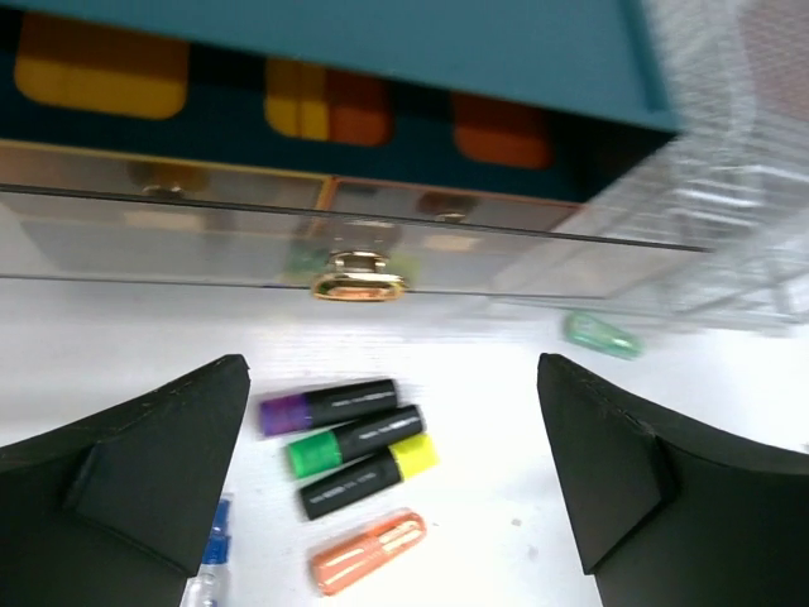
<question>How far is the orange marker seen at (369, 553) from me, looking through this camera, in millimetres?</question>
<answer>About 346 mm.</answer>
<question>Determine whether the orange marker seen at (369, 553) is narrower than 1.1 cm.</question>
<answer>No.</answer>
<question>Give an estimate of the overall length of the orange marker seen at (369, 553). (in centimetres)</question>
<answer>About 8.6 cm.</answer>
